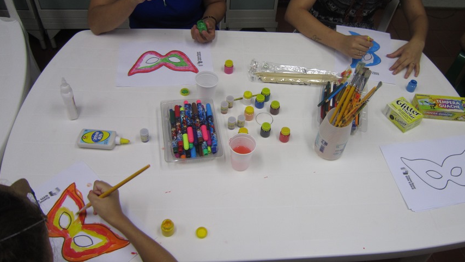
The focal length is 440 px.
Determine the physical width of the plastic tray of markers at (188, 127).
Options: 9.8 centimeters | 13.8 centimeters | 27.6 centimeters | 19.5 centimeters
13.8 centimeters
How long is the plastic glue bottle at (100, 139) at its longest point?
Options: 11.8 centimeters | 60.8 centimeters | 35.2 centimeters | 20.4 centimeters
11.8 centimeters
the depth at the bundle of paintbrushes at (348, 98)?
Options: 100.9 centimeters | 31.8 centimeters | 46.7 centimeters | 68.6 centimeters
100.9 centimeters
